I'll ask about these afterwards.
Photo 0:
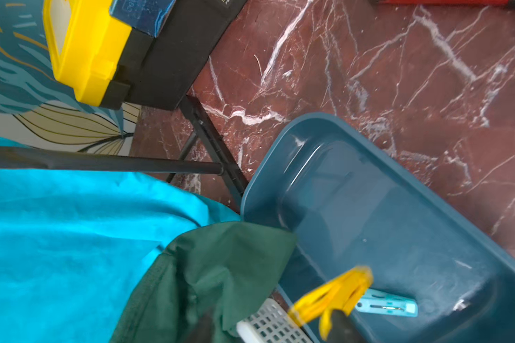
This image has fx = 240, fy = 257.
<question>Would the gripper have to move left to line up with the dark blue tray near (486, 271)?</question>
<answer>no</answer>
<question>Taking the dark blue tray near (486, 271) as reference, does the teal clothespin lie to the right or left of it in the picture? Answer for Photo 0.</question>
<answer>left</answer>
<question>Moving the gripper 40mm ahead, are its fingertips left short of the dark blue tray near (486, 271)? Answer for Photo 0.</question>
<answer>yes</answer>
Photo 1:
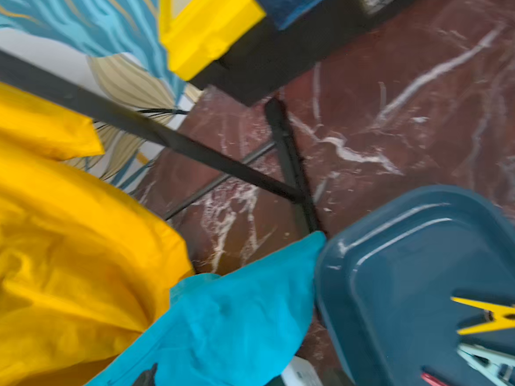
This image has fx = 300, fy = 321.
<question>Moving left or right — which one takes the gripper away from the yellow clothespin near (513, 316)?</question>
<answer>left</answer>
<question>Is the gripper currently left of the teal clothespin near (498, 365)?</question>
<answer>yes</answer>
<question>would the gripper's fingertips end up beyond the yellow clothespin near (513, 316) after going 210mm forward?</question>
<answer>yes</answer>
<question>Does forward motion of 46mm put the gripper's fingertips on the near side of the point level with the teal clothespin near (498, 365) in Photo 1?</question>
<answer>yes</answer>
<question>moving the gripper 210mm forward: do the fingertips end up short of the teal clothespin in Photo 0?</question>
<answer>no</answer>
